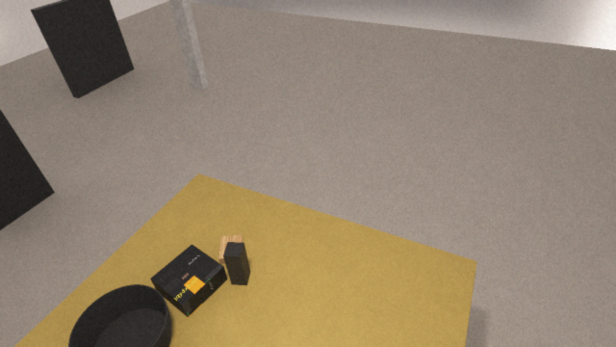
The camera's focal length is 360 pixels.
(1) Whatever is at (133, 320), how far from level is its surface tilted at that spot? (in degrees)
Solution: ~0 degrees
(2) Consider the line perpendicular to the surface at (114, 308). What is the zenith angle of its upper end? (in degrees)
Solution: ~79 degrees
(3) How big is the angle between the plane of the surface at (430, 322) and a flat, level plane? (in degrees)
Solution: ~0 degrees
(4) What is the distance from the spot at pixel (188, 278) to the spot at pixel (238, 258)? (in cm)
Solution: ~15cm
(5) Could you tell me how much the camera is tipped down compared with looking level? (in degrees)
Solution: ~40 degrees
